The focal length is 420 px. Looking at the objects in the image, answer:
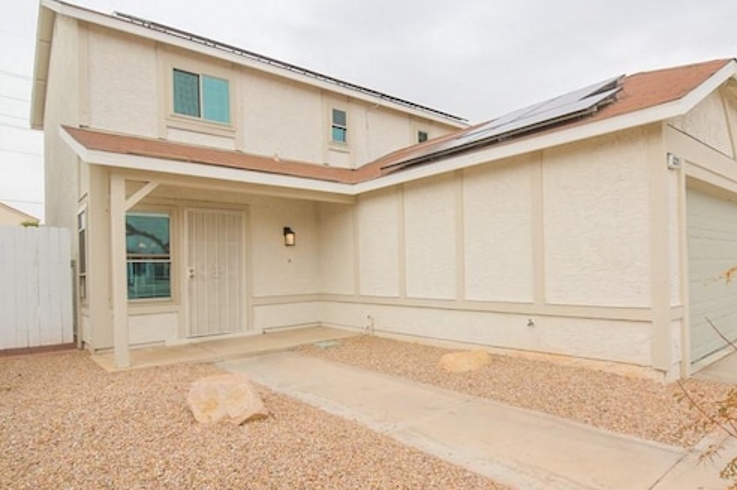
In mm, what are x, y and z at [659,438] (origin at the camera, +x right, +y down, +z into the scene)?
(2592, 1717, 3375)

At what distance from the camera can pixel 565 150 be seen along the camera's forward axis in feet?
18.8

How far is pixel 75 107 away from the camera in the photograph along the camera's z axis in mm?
8323

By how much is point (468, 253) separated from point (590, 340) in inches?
95.5

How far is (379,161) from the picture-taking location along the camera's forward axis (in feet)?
36.7

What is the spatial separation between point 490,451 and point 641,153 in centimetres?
412

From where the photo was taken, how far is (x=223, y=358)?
23.6 feet

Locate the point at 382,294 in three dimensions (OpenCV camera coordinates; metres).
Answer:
(0.33, 1.05, 8.73)

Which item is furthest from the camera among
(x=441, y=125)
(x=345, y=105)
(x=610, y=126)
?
(x=441, y=125)

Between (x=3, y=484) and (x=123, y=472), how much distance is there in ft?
2.50

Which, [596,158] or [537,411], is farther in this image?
[596,158]

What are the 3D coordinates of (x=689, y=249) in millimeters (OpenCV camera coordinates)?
(4468, 60, 5388)

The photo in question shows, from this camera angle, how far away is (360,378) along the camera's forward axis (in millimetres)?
5742

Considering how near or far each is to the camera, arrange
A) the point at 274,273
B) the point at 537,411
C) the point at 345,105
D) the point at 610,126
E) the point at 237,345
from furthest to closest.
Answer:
the point at 345,105 > the point at 274,273 > the point at 237,345 > the point at 610,126 > the point at 537,411

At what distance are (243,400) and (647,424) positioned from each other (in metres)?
3.96

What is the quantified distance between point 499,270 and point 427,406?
287cm

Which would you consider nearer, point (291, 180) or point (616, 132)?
point (616, 132)

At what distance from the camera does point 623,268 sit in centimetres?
505

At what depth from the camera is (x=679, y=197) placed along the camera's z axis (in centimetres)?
500

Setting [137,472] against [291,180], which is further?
[291,180]

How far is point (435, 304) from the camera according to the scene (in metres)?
7.61

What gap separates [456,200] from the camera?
730 cm

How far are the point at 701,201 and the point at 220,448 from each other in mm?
7194
